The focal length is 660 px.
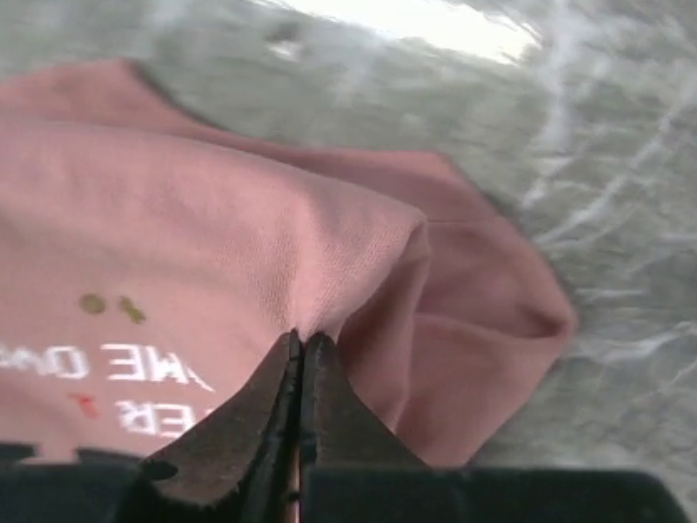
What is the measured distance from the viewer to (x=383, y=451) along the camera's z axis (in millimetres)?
81

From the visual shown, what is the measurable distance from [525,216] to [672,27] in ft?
0.214

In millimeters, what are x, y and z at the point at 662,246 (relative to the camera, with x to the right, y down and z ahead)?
(92, -4, 195)

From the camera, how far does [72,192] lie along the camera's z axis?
0.181 m

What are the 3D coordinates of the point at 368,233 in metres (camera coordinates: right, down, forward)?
(0.005, -0.007, 0.153)

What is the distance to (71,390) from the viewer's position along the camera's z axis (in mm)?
218

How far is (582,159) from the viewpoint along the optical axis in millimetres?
197

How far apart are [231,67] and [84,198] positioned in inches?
3.15

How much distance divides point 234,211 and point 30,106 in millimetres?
143

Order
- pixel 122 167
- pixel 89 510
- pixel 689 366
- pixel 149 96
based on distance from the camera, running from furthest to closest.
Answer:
pixel 149 96 → pixel 689 366 → pixel 122 167 → pixel 89 510

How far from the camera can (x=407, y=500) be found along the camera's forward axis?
33 mm

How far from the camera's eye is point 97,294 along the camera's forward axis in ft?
0.645

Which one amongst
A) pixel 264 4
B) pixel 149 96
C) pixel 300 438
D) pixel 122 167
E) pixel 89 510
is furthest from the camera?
pixel 149 96

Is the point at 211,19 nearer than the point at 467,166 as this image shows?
No

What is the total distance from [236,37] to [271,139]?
37mm

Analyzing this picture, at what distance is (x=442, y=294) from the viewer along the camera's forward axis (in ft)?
0.699

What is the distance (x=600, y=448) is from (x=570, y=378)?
2.5 cm

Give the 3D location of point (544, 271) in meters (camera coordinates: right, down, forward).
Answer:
(0.061, 0.003, 0.206)

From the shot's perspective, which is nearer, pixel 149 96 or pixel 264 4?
pixel 264 4

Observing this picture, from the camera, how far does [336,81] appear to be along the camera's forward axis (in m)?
0.220

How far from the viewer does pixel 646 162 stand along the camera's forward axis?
19.1 centimetres

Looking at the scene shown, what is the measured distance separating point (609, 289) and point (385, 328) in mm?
75

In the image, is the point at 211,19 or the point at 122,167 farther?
the point at 211,19
